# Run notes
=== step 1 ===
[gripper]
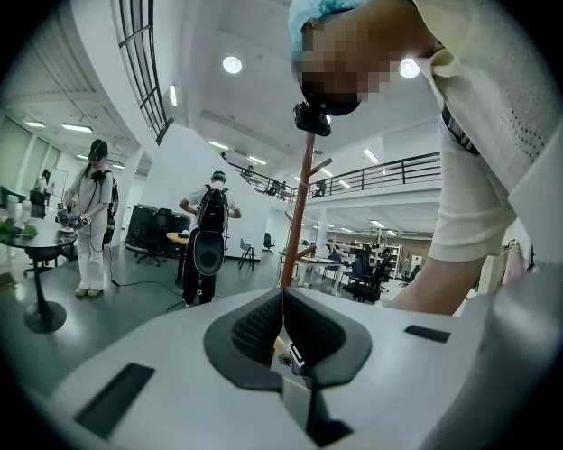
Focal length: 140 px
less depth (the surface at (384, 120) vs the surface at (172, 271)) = the surface at (172, 271)
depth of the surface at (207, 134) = 7.39m
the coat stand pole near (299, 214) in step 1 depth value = 0.44m
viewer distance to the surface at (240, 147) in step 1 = 8.63m
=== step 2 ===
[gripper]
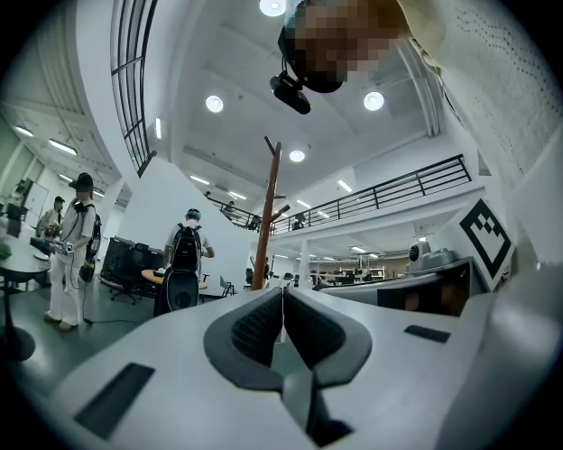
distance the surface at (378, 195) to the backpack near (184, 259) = 5.46m
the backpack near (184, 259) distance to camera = 1.25m
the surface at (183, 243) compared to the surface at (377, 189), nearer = the surface at (183, 243)
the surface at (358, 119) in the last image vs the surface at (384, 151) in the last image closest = the surface at (358, 119) in the last image
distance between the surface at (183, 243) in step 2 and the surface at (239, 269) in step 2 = 4.00m
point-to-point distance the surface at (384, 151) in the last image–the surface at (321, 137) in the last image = 2.75m
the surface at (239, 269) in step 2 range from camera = 4.96m
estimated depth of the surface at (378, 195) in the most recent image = 4.15m
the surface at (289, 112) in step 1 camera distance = 5.16m
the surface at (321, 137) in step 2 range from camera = 4.93m
